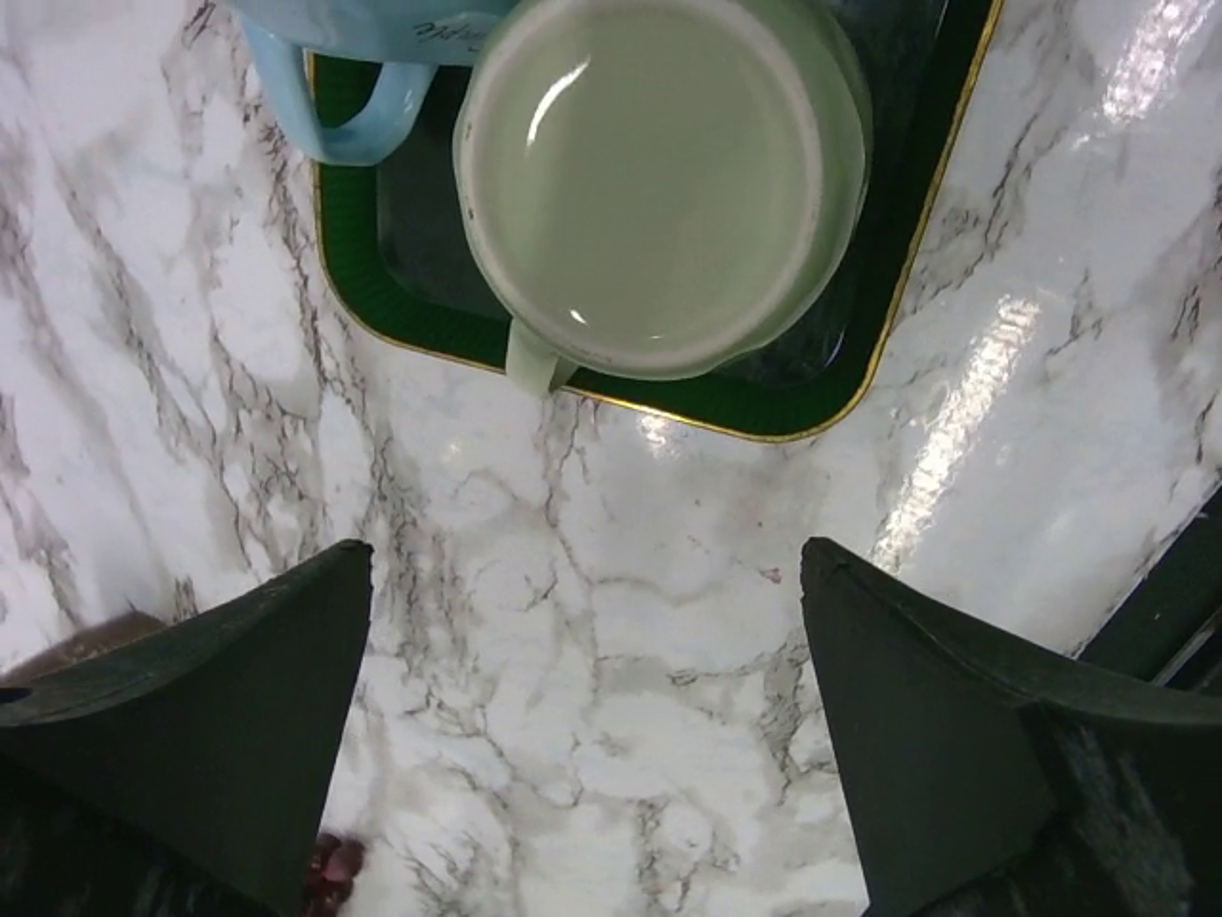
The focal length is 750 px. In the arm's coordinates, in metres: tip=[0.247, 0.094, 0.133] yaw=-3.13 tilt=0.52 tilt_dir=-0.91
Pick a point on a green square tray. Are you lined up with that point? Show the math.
Green square tray: pixel (736, 405)
Spot straight below the gripper: (711, 372)
Error right in the image ≈ 0.010 m
Error up in the image ≈ -0.008 m
Image right, in the arm's axes = (cos(yaw), sin(yaw)) = (cos(-3.13), sin(-3.13)) = (-1.000, -0.012)
Image up, in the arm's axes = (-sin(yaw), cos(yaw)) = (0.012, -1.000)
Move = error right * image right + error up * image up = 0.010 * (-1.000, -0.012) + (-0.008) * (0.012, -1.000) = (-0.010, 0.008) m
New position = tip + move = (0.247, 0.094) + (-0.010, 0.008) = (0.237, 0.102) m
Distance to move = sqrt((-0.010)^2 + 0.008^2) = 0.013 m
Lined up (within 0.02 m)? 0.013 < 0.02, so yes
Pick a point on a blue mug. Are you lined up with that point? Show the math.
Blue mug: pixel (413, 37)
Spot straight below the gripper: (711, 372)
Error right in the image ≈ -0.046 m
Error up in the image ≈ 0.095 m
Image right, in the arm's axes = (cos(yaw), sin(yaw)) = (cos(-3.13), sin(-3.13)) = (-1.000, -0.012)
Image up, in the arm's axes = (-sin(yaw), cos(yaw)) = (0.012, -1.000)
Move = error right * image right + error up * image up = -0.046 * (-1.000, -0.012) + 0.095 * (0.012, -1.000) = (0.047, -0.094) m
New position = tip + move = (0.247, 0.094) + (0.047, -0.094) = (0.294, 0.000) m
Distance to move = sqrt(0.047^2 + (-0.094)^2) = 0.105 m
Lined up (within 0.02 m)? 0.105 >= 0.02, so no
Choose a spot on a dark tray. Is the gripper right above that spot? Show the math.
Dark tray: pixel (396, 258)
Spot straight below the gripper: (711, 372)
Error right in the image ≈ -0.114 m
Error up in the image ≈ 0.031 m
Image right, in the arm's axes = (cos(yaw), sin(yaw)) = (cos(-3.13), sin(-3.13)) = (-1.000, -0.012)
Image up, in the arm's axes = (-sin(yaw), cos(yaw)) = (0.012, -1.000)
Move = error right * image right + error up * image up = -0.114 * (-1.000, -0.012) + 0.031 * (0.012, -1.000) = (0.114, -0.030) m
New position = tip + move = (0.247, 0.094) + (0.114, -0.030) = (0.361, 0.064) m
Distance to move = sqrt(0.114^2 + (-0.030)^2) = 0.118 m
Lined up (within 0.02 m)? 0.118 >= 0.02, so no
